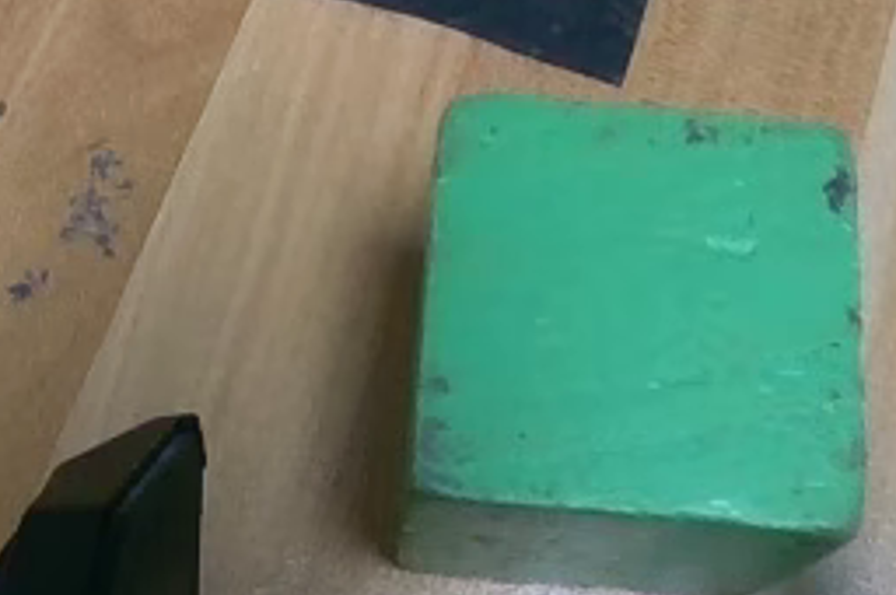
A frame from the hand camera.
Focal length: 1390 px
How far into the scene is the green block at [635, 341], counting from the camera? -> It's 12.7 cm away.
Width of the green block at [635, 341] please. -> I'd estimate 4.1 cm.
